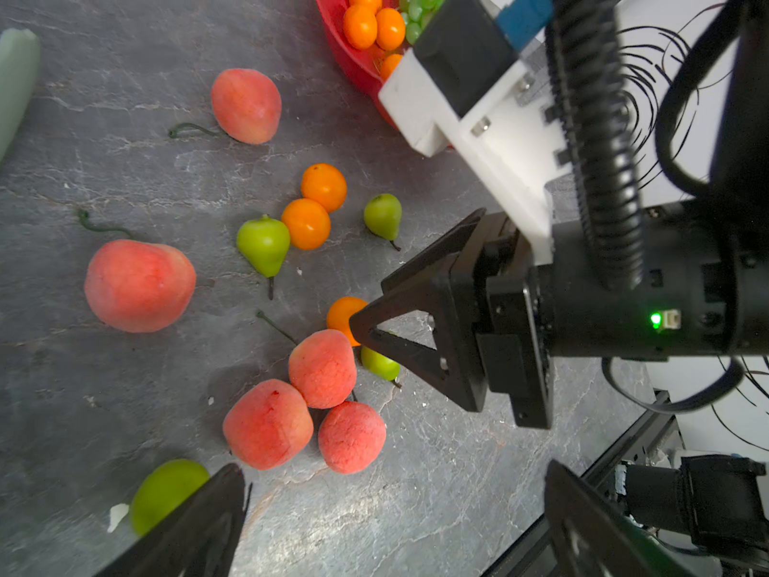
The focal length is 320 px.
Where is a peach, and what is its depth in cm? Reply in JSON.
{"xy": [141, 279], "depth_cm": 14.0}
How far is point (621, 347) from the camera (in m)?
0.128
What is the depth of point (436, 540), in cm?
24.4
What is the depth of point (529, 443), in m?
0.338
